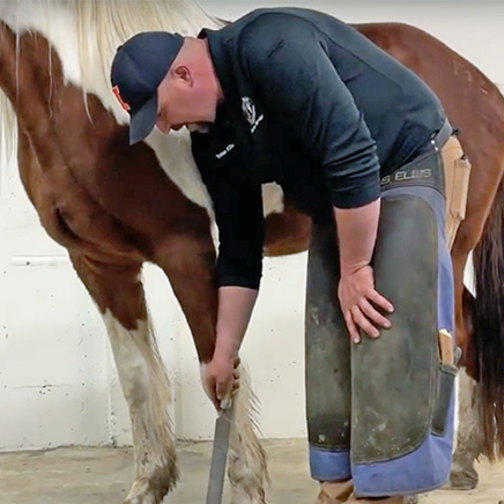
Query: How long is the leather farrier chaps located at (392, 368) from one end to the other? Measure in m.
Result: 0.75
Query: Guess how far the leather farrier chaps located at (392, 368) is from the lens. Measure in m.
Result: 2.49
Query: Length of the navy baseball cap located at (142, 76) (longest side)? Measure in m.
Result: 0.25
